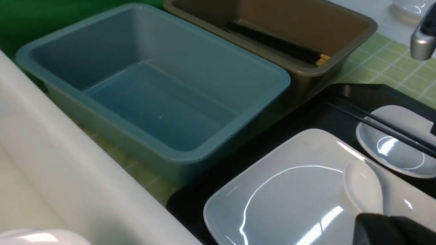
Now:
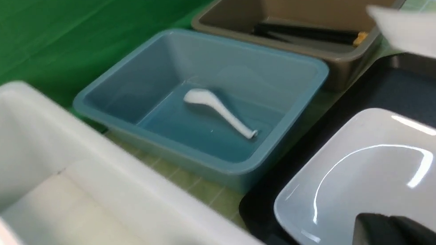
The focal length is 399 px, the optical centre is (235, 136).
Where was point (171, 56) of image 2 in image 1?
[135, 31]
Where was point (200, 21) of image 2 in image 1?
[173, 3]
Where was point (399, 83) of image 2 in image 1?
[349, 112]
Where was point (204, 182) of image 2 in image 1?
[140, 166]
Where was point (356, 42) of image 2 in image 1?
[318, 63]
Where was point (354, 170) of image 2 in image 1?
[291, 184]
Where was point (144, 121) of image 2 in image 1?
[92, 90]
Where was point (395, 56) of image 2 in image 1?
[347, 86]
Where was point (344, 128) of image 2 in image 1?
[290, 141]
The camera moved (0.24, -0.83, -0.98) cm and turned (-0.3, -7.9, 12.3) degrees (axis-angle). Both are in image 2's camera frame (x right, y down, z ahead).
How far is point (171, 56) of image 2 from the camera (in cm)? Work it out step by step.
Same point in image 1: (135, 31)
Lens distortion: small
With the camera's turn undone = (135, 31) rotated by (0.3, 7.9, -12.3) degrees = (172, 49)
Parallax in y = 49 − 56 = -7 px, too small to triangulate
Estimated depth ≈ 67.2 cm
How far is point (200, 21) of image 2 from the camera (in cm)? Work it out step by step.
Same point in image 1: (173, 3)
Lens distortion: small
With the camera's turn undone = (173, 3) rotated by (0.3, 7.9, -12.3) degrees = (201, 13)
Parallax in y = 13 − 21 = -8 px, too small to triangulate
Estimated depth ≈ 67.8 cm
